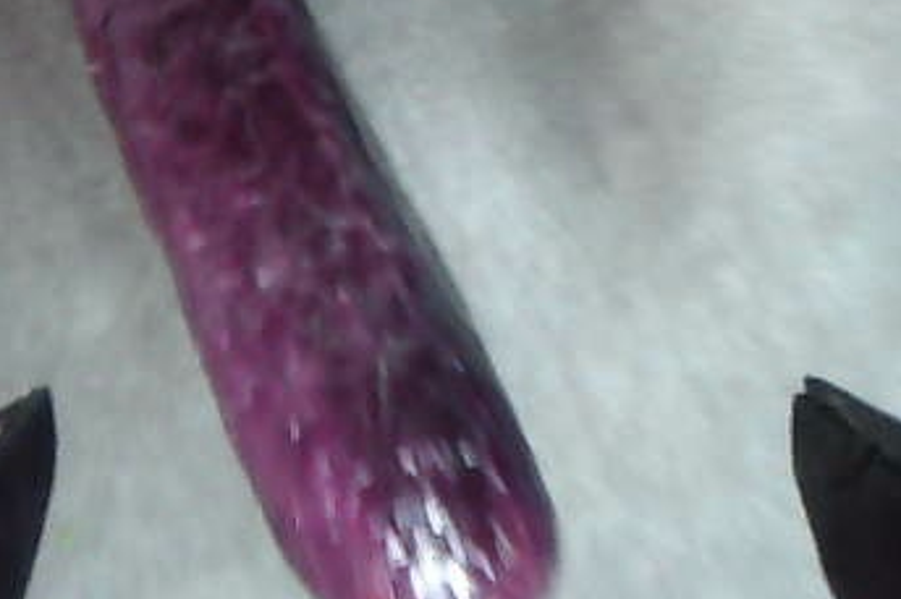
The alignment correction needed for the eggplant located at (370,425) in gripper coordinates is 0.8 cm to the left and 2.0 cm down.
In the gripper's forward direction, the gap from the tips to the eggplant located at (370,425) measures 3.2 cm.
